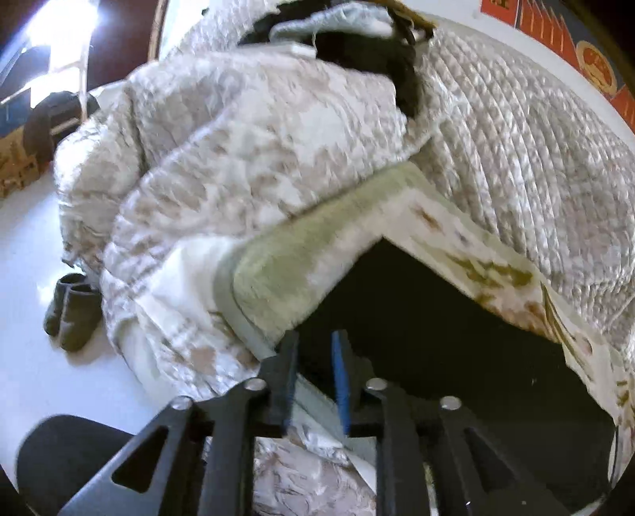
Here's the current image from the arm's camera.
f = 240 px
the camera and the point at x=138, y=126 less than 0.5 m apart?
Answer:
yes
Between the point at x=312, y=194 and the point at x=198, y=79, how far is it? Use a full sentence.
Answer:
The Euclidean distance from the point at x=198, y=79 to the point at x=312, y=194 measures 0.196 m.
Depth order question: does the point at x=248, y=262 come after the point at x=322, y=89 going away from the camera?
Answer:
no
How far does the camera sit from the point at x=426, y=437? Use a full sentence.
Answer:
The camera is separated from the point at x=426, y=437 by 0.058 m.
